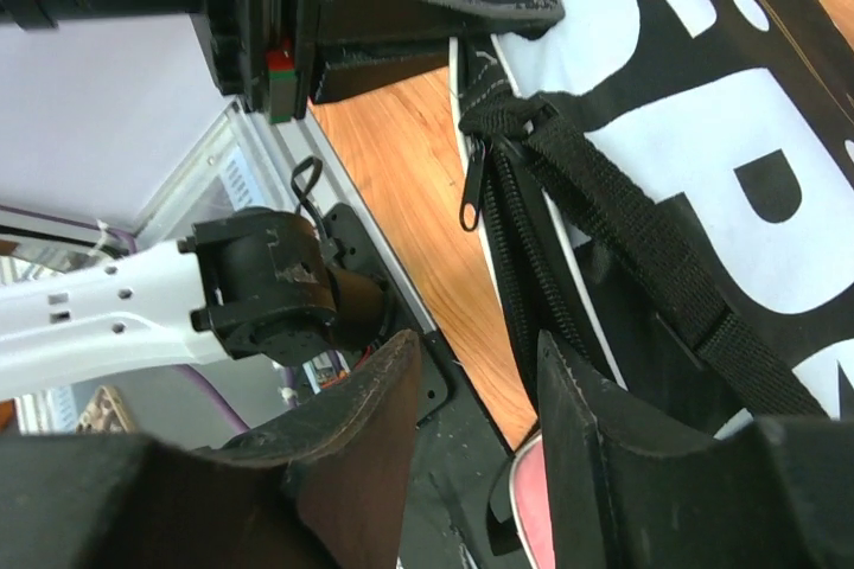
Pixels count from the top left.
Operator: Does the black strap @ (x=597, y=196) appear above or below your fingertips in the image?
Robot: above
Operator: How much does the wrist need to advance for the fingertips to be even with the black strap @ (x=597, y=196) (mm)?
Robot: 16
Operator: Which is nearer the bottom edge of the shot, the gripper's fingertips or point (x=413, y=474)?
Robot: point (x=413, y=474)
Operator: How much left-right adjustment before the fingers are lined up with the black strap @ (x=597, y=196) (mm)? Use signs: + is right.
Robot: +35
